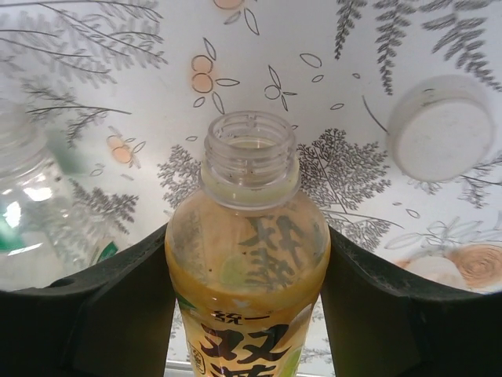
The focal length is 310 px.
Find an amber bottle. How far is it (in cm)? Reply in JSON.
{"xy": [249, 306], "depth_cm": 9.5}
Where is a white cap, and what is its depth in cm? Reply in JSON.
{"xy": [441, 129], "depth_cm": 13.6}
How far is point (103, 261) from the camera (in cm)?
9.3
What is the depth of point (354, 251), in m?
0.103
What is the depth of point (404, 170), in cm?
14.7
